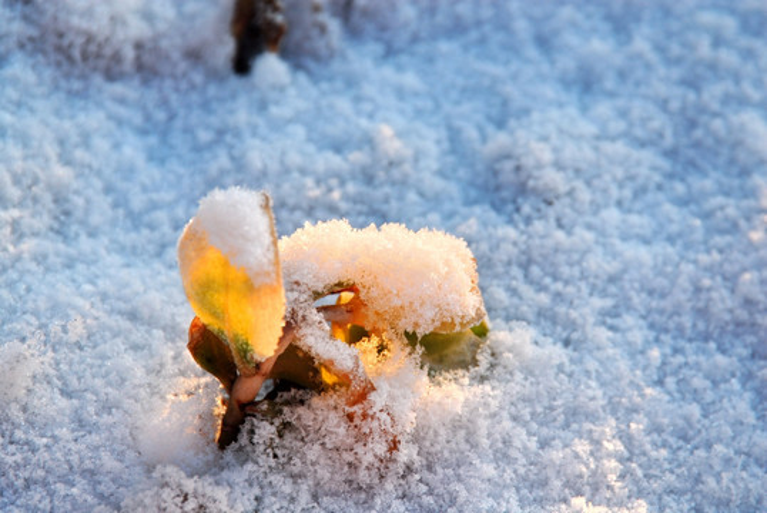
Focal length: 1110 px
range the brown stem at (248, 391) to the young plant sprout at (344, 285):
2.8 centimeters
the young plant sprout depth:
22.0 centimeters
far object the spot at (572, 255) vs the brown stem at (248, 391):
the spot at (572, 255)
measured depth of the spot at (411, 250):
22.4 centimeters
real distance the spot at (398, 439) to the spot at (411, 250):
3.8 centimeters
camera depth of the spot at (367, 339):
22.9 centimeters
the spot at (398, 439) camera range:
22.0 centimeters
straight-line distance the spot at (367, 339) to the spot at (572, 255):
7.3 centimeters
